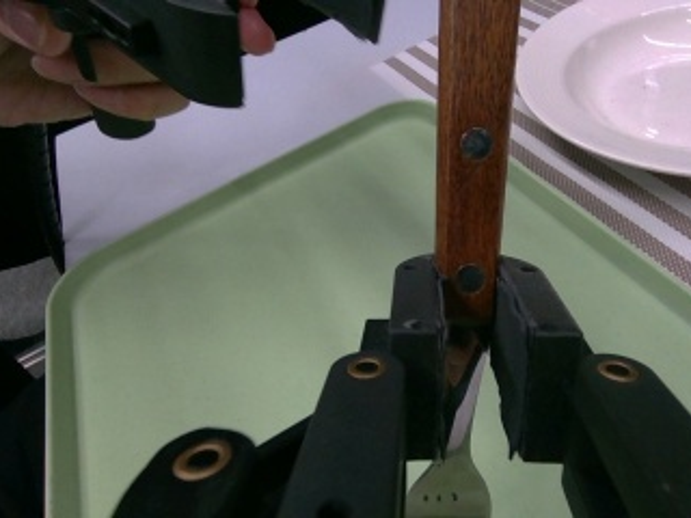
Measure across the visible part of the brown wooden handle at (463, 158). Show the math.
Actual size ≈ 1.1 cm
Edge pixels: (439, 157), (506, 162)
Apparent size = sqrt((506 - 439)^2 + (162 - 157)^2) = 67 px
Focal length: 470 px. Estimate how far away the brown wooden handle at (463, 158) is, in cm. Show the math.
Depth = focal length * actual size / apparent size = 470 * 1.1 / 67 = 7.7 cm
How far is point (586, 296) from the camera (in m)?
0.214
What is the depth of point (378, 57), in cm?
40.8
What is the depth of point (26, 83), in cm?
21.1
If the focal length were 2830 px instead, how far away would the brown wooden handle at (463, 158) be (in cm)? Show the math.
Depth = focal length * actual size / apparent size = 2830 * 1.1 / 67 = 46.5 cm
